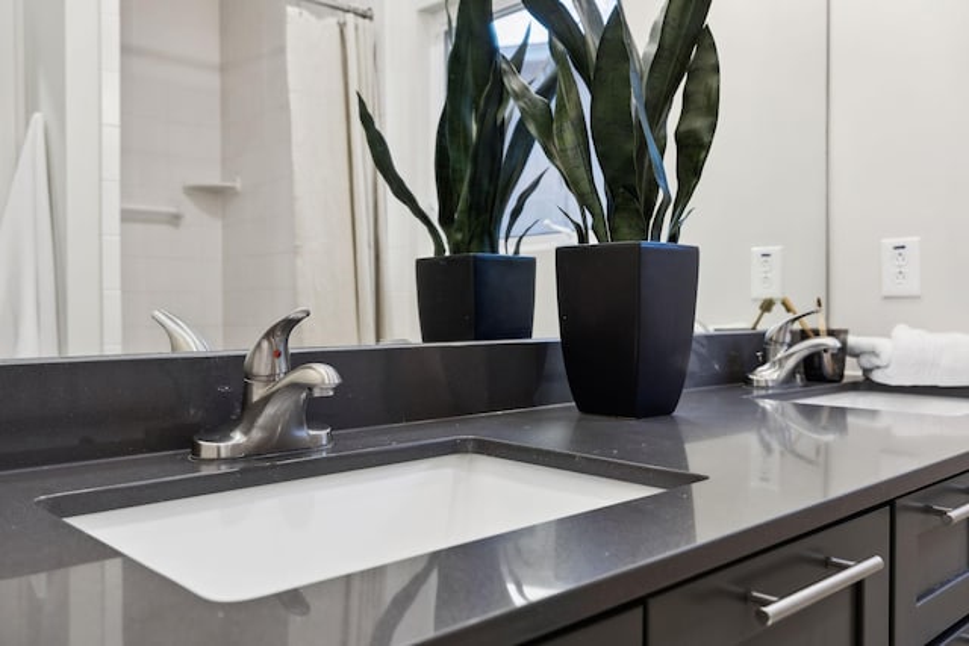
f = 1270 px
Operator: How much distance lies between the chrome faucet at pixel (273,401) and the white undermount sink at pixel (342,521), point to point?
1) 2.6 centimeters
2) 22.8 centimeters
3) 5.4 centimeters
4) 11.1 centimeters
Robot: 4
Operator: To pick up the green plant leaf at pixel (616,132), how wide is it across?
1) 4.1 centimeters
2) 1.9 centimeters
Robot: 1
Operator: Grasp planning: width of the dark gray planter pot at pixel (627,324)?
1) 5.4 centimeters
2) 8.4 centimeters
3) 13.0 centimeters
4) 3.5 centimeters
Robot: 3
Operator: Please report the distance between the lens and the green plant leaf at pixel (616,132).
1) 123.4 centimeters
2) 188.0 centimeters
Robot: 1
Operator: In this image, which is closer: the dark gray planter pot at pixel (627,324) or the chrome faucet at pixel (273,401)?
1) the chrome faucet
2) the dark gray planter pot
Robot: 1
Operator: Could you work out the distance between the dark gray planter pot at pixel (627,324) and the green plant leaf at pixel (616,132)?
1) 8.9 centimeters
2) 12.9 centimeters
3) 18.8 centimeters
4) 6.1 centimeters
Robot: 3
Operator: From where this photo was taken, how far away is the white undermount sink at pixel (342,521)?
1) 100.5 centimeters
2) 173.1 centimeters
Robot: 1
